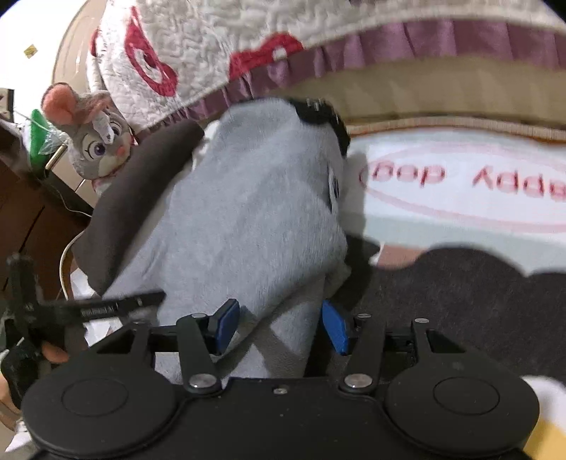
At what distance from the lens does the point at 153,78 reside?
0.45 metres

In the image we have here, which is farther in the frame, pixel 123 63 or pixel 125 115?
pixel 125 115

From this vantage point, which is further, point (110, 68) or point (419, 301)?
point (110, 68)

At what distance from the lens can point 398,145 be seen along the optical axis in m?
0.27

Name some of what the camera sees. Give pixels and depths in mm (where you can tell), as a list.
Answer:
- pale rug (442, 198): 200 mm
- quilted bedspread (219, 49): 329 mm
- black bar (106, 308)

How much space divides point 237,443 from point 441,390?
0.05 m

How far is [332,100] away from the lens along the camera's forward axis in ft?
1.12

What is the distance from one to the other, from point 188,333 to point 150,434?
0.146 feet

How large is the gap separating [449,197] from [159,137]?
42.7cm

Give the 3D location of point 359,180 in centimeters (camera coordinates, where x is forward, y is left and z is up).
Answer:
(27.6, -7.9, 7.1)

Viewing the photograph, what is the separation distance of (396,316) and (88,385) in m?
0.17

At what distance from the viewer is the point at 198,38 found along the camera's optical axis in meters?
0.32

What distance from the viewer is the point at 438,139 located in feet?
0.80

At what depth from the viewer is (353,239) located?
230 millimetres

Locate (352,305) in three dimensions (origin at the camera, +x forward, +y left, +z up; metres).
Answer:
(0.189, -0.049, -0.045)

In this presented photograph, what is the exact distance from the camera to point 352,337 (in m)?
0.09

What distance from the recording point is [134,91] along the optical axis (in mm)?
526

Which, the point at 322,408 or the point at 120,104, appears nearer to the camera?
the point at 322,408
